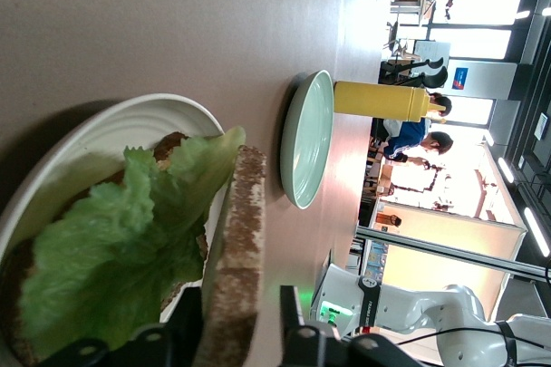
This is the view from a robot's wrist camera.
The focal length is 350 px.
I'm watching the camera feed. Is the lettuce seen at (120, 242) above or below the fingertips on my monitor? Above.
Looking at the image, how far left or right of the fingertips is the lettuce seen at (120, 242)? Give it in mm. Left by 54 millimetres.
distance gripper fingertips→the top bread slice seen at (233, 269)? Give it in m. 0.046 metres.
